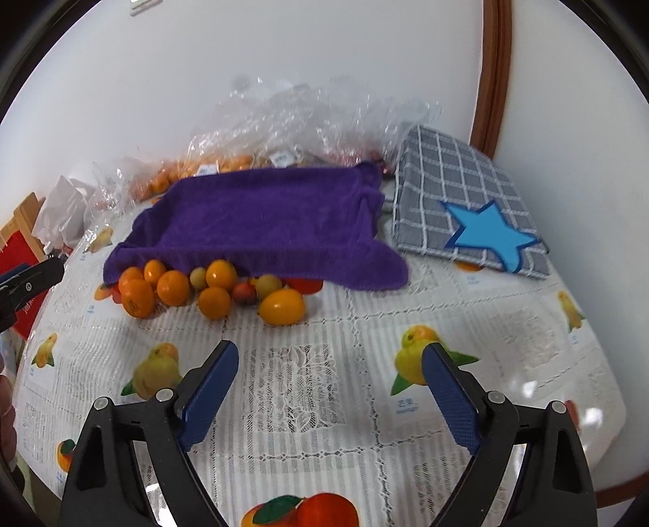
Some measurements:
How wide do my fingers need to spread to hold the yellow-orange fruit seen at column 281, row 307?
a: 42 mm
b: 23 mm
=> a: 42 mm
How much distance separates the camera from the blue star seen at column 491, row 230?
a: 601 mm
b: 294 mm
c: 144 mm
d: 1227 mm
=> b: 294 mm
As seen in the photo, which lies farther from the camera: the towel seen at column 259, row 219 or the yellow-orange fruit seen at column 281, row 307?
a: the yellow-orange fruit
b: the towel
=> b: the towel
